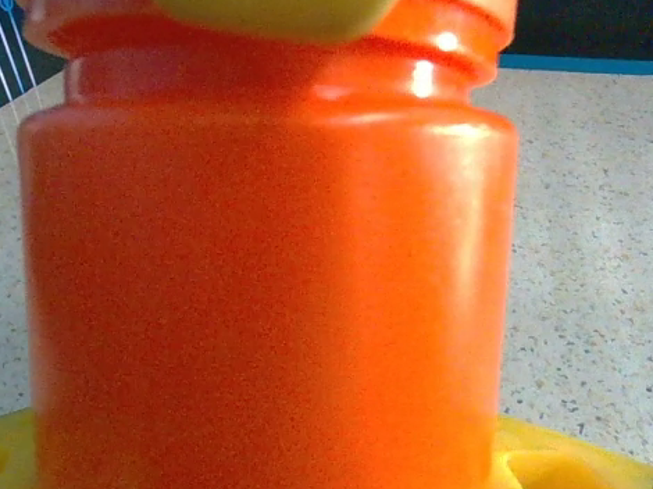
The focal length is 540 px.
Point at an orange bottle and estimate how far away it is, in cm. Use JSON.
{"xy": [267, 222], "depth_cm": 4.5}
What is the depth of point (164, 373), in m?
0.048
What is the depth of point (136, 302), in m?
0.047
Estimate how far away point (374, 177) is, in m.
0.045
